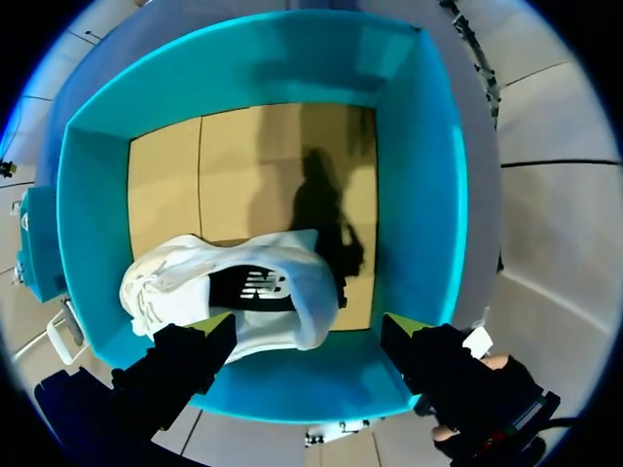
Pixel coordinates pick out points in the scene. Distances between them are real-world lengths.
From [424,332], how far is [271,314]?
15.3 centimetres

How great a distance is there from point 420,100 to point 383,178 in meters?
0.104

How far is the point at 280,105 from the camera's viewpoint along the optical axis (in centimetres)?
20.5

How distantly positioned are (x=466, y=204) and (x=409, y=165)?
69 millimetres

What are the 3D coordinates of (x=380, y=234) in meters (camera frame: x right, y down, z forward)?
(0.079, -0.004, 0.223)

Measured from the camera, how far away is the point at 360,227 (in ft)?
0.747

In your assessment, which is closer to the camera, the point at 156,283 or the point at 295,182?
the point at 156,283

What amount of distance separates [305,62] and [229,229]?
19.3 cm

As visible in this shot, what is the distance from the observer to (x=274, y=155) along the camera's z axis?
0.215 metres

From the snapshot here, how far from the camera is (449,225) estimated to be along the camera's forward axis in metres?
0.099

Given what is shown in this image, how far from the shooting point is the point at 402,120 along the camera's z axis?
0.141 meters

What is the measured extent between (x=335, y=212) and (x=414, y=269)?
11.0cm

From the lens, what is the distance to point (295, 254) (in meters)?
0.163

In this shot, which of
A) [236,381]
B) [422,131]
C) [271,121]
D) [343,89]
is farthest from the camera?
[271,121]

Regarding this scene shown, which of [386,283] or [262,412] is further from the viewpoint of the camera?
[386,283]

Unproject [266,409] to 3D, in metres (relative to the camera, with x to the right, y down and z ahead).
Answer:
(-0.035, 0.136, 0.119)

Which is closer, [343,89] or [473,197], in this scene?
[343,89]

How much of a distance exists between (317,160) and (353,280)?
145mm

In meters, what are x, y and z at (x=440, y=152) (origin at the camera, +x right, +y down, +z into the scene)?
(0.079, -0.052, 0.099)

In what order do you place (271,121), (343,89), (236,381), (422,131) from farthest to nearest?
(271,121) > (343,89) > (236,381) > (422,131)

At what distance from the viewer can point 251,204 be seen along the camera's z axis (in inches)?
8.82

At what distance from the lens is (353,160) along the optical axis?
0.708 ft

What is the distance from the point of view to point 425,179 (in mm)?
121
